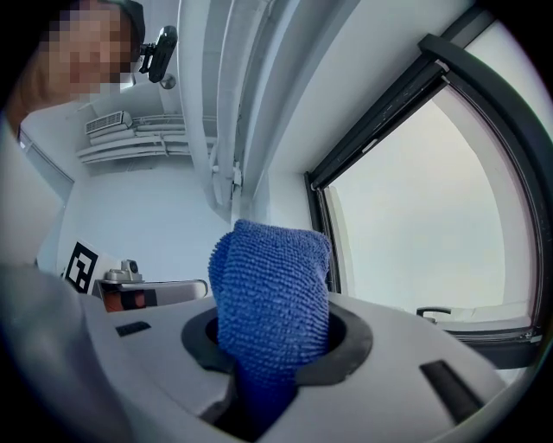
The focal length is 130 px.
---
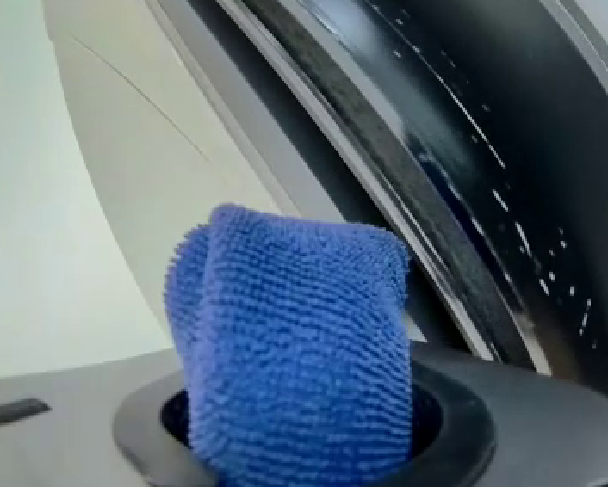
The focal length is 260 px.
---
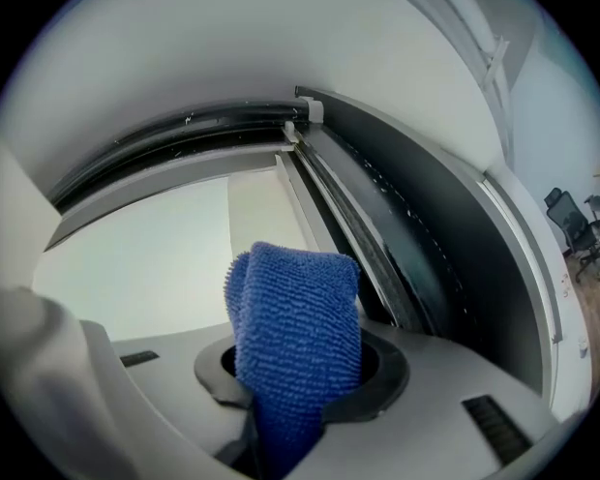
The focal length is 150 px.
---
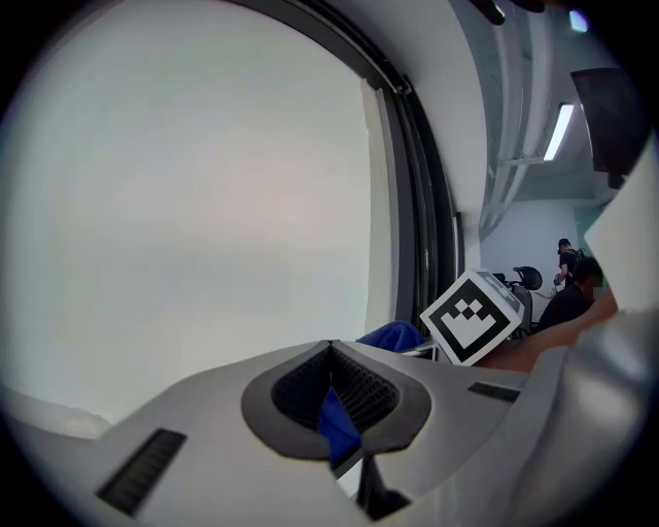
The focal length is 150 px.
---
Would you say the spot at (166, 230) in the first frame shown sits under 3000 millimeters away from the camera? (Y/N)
Y
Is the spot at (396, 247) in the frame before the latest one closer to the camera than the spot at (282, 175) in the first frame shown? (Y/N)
Y
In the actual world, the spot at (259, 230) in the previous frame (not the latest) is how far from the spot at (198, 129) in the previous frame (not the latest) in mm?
118 millimeters
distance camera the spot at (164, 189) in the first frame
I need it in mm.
1526 millimeters
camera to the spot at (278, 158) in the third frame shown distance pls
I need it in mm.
197 millimeters
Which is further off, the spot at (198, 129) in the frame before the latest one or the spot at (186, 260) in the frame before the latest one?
the spot at (186, 260) in the frame before the latest one
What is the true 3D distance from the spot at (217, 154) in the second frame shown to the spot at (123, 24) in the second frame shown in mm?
132 millimeters
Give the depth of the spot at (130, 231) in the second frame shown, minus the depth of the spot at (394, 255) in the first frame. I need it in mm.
-291 millimeters
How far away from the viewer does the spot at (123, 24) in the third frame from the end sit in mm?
124 millimeters
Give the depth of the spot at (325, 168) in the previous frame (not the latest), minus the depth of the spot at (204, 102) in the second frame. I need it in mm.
-40 millimeters
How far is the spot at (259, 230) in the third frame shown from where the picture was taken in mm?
160 millimeters
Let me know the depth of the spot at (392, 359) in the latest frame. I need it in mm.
75 millimeters
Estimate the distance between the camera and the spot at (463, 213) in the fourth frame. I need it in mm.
1475 millimeters
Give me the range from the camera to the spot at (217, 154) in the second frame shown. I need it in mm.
137 millimeters
